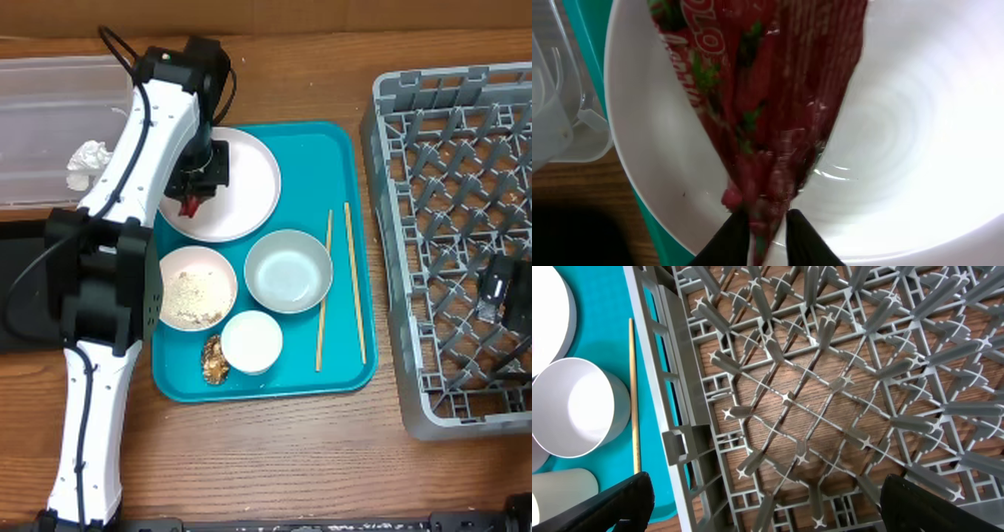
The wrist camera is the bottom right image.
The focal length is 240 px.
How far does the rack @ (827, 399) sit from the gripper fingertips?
approximately 19.7 cm

